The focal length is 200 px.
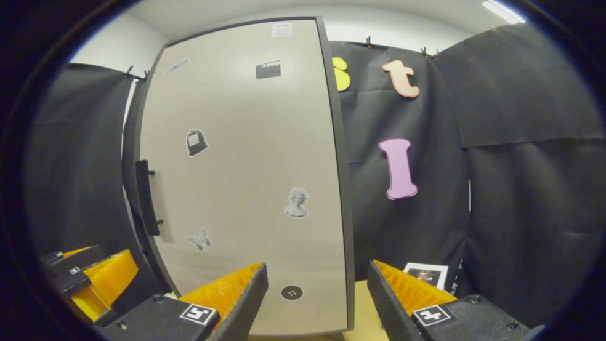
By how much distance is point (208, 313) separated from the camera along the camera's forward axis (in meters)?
0.056

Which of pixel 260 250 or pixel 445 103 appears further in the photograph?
pixel 445 103

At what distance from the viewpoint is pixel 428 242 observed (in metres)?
0.589

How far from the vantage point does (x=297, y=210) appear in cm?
26.1

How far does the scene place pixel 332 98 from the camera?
26.5 centimetres

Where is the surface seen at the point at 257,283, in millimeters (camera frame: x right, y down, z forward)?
(-32, 84, 108)

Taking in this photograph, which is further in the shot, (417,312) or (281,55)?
(281,55)

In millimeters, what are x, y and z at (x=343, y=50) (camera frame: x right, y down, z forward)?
(160, -592, 684)

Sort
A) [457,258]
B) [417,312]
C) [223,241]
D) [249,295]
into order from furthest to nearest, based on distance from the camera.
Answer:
[457,258]
[223,241]
[249,295]
[417,312]

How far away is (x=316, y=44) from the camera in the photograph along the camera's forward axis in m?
0.266

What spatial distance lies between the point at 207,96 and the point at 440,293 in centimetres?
35.4

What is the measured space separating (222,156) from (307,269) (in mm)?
223

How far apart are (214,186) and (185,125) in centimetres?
11.8

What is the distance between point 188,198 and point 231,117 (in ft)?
0.480

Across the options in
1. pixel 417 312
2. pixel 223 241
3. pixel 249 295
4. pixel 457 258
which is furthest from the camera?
pixel 457 258

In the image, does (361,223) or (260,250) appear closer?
(260,250)

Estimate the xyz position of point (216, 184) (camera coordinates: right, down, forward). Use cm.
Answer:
(-12.1, 2.0, 25.4)

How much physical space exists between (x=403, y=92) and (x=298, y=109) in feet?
1.941

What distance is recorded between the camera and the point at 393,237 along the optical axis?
600 mm

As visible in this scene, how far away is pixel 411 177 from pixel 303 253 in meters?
0.535

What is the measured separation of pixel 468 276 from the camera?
0.517 m

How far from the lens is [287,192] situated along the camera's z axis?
0.852ft

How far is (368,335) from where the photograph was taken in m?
0.269
